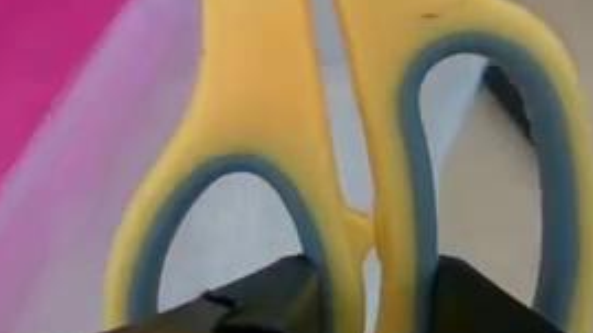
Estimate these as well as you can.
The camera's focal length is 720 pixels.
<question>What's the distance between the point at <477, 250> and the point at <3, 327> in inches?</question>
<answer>6.6 inches.</answer>
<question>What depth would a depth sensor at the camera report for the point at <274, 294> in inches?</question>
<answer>3.2 inches.</answer>
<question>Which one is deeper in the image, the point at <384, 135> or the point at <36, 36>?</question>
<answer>The point at <36, 36>.</answer>
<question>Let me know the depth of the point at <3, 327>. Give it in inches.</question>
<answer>10.0 inches.</answer>
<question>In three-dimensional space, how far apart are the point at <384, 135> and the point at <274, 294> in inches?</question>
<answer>1.1 inches.</answer>
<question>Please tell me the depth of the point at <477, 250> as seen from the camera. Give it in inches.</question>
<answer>9.2 inches.</answer>
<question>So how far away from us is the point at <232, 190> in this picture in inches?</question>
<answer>10.4 inches.</answer>
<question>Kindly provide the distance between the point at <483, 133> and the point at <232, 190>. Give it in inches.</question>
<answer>3.7 inches.</answer>
